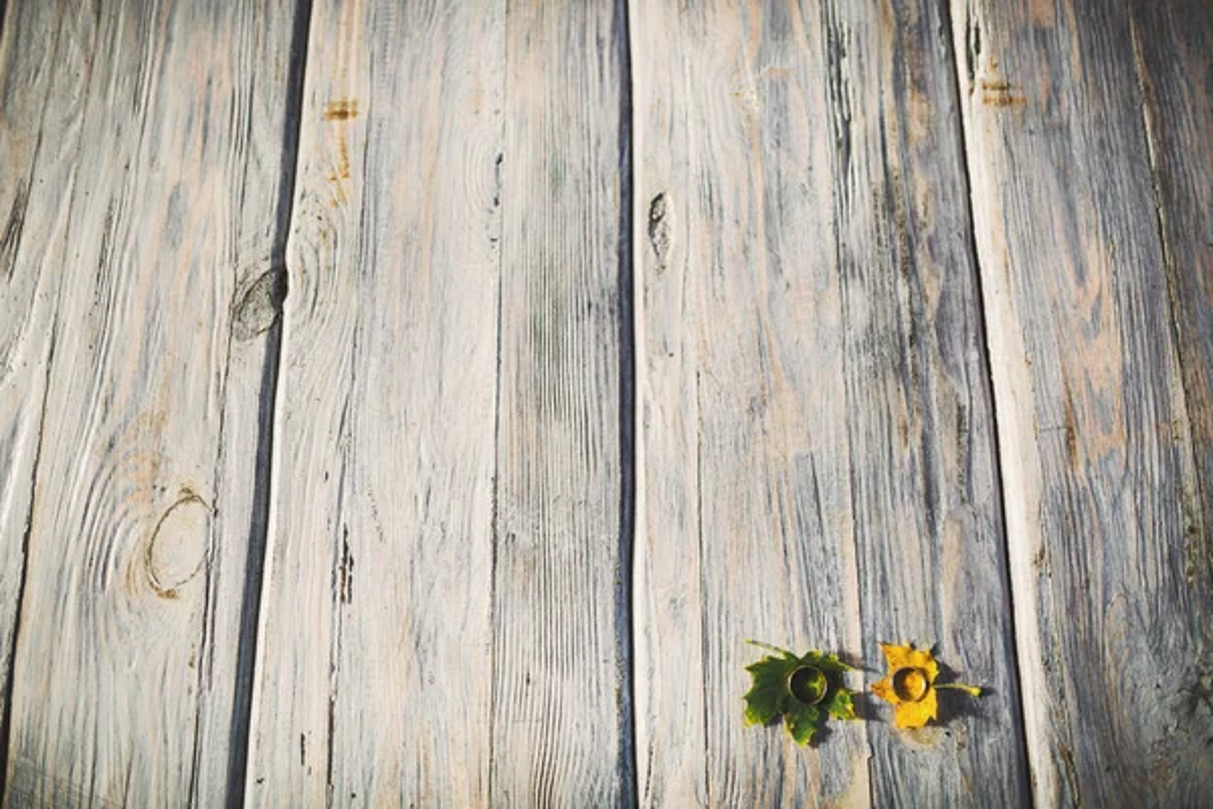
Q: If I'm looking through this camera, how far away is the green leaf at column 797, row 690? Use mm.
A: I'd say 508mm.
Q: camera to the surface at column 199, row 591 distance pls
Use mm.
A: Approximately 536mm.
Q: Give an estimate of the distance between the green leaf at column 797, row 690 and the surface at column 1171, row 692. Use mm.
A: ~202mm
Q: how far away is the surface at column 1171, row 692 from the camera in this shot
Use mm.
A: The camera is 513mm from the surface at column 1171, row 692.
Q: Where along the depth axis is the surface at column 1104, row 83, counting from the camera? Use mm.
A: About 568mm from the camera.
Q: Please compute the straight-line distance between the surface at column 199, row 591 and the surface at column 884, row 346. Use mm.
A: Roughly 411mm in a straight line.
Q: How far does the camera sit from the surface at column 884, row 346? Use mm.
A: 548mm.
